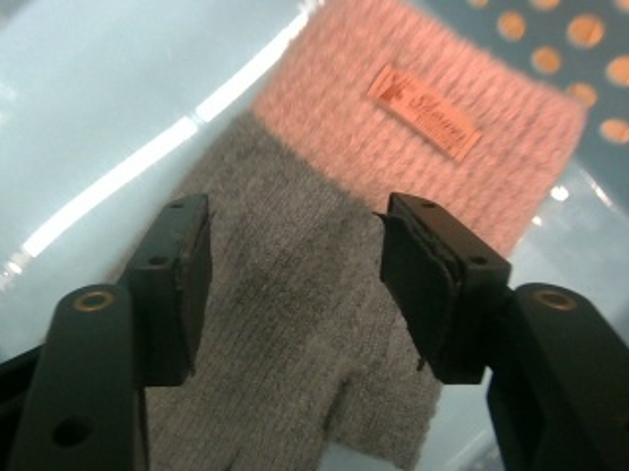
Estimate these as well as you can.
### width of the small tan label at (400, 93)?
1.5 centimeters

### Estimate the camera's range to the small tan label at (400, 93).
15.0 centimeters

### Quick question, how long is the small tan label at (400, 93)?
4.1 centimeters

